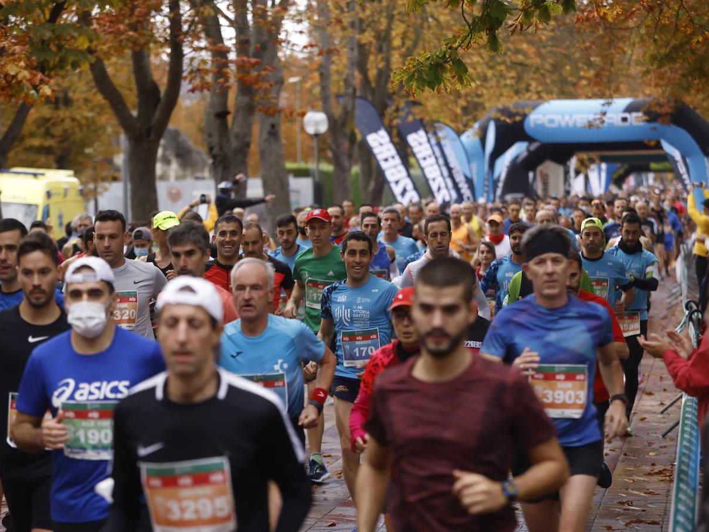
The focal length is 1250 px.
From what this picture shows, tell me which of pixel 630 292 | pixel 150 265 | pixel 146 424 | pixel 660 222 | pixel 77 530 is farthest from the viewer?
pixel 660 222

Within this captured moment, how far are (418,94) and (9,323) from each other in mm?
5197

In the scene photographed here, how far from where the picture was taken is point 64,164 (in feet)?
135

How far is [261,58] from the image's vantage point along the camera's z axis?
21.0m

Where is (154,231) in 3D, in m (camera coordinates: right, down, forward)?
(-1.69, -0.29, 10.52)

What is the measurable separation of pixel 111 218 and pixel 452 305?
4.42 metres

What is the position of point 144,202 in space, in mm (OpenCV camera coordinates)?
(-3083, -932, 18258)

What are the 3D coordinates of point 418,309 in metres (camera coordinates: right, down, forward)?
(0.20, 0.13, 3.82)

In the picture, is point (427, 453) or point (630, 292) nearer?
point (427, 453)

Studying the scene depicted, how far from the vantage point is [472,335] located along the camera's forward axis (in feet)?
22.0

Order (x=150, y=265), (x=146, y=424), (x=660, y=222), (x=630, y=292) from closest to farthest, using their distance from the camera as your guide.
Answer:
(x=146, y=424) → (x=150, y=265) → (x=630, y=292) → (x=660, y=222)

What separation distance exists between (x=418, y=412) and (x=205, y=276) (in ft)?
17.5

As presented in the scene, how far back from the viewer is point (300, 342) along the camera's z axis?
6.13 meters

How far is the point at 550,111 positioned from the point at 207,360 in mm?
34023

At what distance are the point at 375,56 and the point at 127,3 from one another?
18955 mm

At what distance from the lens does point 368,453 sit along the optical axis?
13.4 ft

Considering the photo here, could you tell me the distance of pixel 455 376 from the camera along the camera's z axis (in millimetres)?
3762

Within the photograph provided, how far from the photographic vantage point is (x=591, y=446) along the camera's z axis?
18.6ft

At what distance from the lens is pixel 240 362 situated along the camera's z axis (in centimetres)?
591

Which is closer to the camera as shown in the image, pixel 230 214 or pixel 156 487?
pixel 156 487

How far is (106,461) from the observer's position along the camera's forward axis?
478 cm

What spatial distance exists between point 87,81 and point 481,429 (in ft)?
96.6

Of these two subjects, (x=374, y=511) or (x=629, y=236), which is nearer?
(x=374, y=511)
